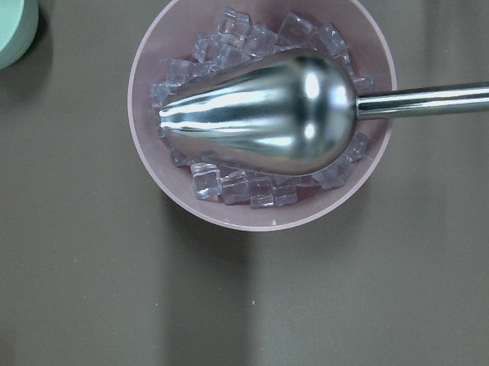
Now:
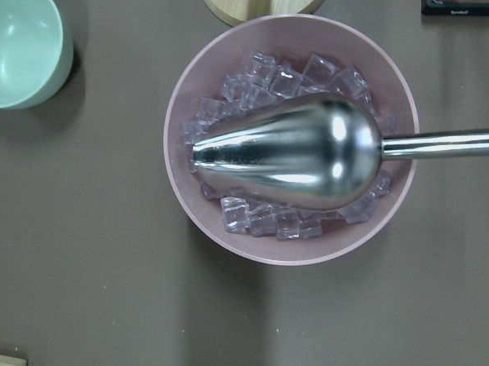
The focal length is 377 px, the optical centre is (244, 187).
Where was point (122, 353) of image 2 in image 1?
[95, 327]
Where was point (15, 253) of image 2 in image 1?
out of view
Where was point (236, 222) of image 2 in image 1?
[207, 189]
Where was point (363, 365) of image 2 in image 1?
[341, 336]
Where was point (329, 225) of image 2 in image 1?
[304, 192]
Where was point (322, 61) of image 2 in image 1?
[298, 19]
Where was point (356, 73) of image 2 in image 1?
[334, 32]
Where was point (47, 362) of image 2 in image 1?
[18, 337]
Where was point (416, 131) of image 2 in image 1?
[393, 89]
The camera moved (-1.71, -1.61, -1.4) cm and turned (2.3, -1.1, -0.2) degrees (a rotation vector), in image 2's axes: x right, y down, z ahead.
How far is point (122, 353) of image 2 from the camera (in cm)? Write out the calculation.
In image 1: (95, 327)
Lens distortion: small
With the camera's turn undone = (95, 327) rotated by (-2.3, 1.1, 0.2) degrees = (101, 343)
Parallax in x = 101 - 122 = -21 px
Pixels from centre = 101 - 244 = -143 px
Depth = (focal length * move right - pixels from centre * move ahead) / parallax = (377 * (-1.71) - (-143) * (-1.4)) / (-21) = (-644.67 - 200.2) / (-21) = -844.87 / (-21) = 40.2 cm
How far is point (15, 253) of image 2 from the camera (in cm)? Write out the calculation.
In image 1: out of view, so can't triangulate
Estimated depth ~ 42.3 cm
